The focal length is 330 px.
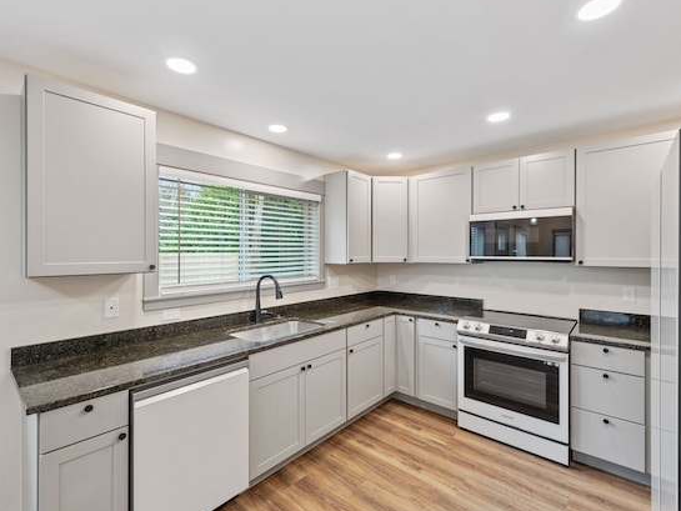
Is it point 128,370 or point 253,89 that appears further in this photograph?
point 253,89

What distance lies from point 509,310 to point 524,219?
0.93 meters

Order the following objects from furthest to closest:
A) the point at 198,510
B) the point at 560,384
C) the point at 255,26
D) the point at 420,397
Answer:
the point at 420,397, the point at 560,384, the point at 198,510, the point at 255,26

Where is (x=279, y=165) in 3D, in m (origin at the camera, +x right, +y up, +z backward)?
(-0.56, 0.83, -3.03)

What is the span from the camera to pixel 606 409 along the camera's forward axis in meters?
2.27

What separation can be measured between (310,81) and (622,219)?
240 centimetres

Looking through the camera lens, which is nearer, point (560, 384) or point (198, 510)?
point (198, 510)

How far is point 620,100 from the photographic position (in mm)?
2133

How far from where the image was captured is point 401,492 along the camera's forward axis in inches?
82.2

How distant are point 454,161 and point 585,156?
126cm

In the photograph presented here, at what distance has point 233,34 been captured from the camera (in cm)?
147

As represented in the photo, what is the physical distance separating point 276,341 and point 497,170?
240cm

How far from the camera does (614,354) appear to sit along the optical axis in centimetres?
224

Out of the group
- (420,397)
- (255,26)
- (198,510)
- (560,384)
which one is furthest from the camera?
(420,397)

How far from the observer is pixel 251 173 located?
2.74 metres

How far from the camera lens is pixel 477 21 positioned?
1.39 metres

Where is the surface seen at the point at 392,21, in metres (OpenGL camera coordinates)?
(0.22, 0.98, -1.39)

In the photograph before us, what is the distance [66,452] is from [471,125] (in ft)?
9.98

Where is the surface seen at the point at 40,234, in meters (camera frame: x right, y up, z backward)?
(-1.41, 0.10, -1.55)

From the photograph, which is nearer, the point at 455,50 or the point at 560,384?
the point at 455,50

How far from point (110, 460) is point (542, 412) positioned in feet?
8.83

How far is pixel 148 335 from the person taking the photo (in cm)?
216

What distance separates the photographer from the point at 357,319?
2930mm
